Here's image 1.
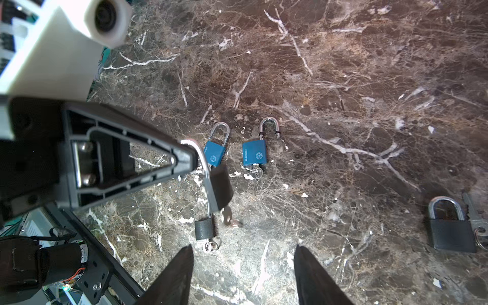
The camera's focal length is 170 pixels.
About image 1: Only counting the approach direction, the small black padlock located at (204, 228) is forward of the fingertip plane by 13 centimeters.
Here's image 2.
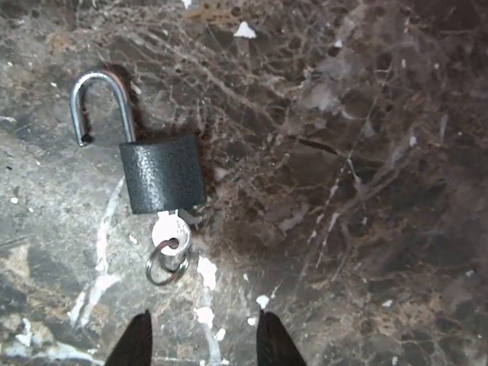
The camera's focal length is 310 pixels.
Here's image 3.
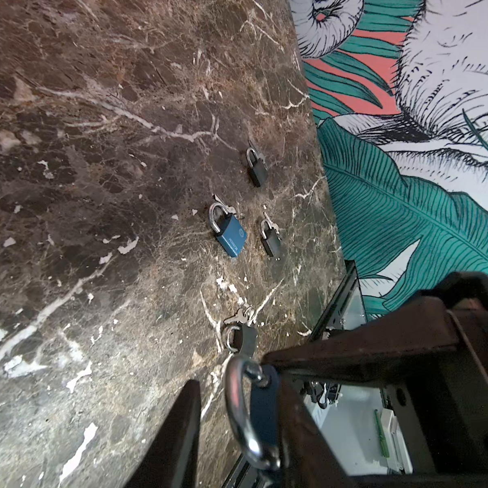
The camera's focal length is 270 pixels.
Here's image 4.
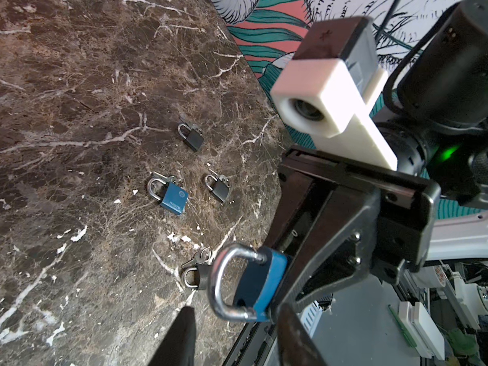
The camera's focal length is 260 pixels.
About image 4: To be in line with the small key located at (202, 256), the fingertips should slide 4 centimeters to the left.
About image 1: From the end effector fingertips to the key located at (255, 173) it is 17 centimeters.
